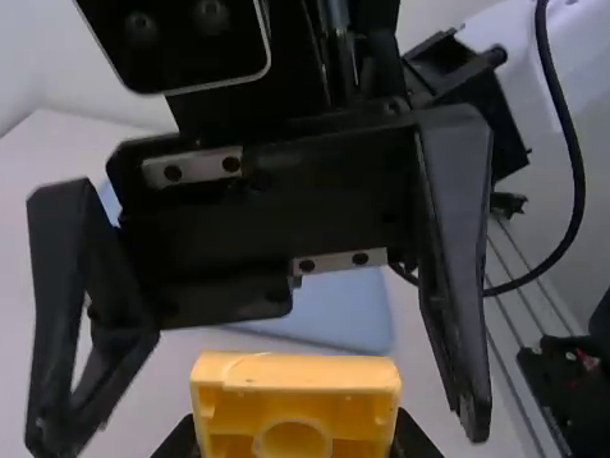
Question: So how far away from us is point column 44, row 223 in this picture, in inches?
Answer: 5.2 in

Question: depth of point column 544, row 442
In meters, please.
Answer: 0.469 m

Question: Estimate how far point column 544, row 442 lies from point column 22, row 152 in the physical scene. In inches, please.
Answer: 29.1 in

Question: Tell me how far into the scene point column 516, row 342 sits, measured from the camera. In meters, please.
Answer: 0.591 m

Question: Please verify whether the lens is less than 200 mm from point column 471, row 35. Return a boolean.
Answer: False

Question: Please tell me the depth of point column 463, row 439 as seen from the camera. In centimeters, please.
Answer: 46.3 cm

